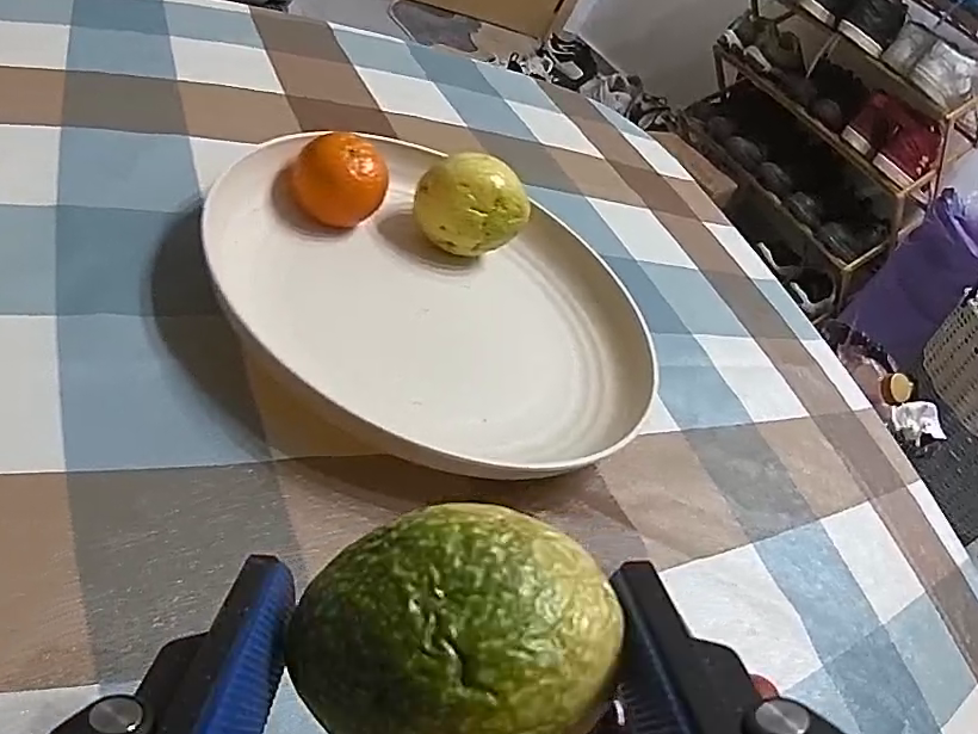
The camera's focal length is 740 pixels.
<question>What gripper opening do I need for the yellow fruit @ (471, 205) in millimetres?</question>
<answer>61 mm</answer>
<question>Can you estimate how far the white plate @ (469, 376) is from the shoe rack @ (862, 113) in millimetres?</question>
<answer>1829 mm</answer>
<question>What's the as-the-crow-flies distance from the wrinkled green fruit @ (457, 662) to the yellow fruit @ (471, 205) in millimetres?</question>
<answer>310 mm</answer>
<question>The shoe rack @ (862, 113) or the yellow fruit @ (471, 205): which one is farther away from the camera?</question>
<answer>The shoe rack</answer>
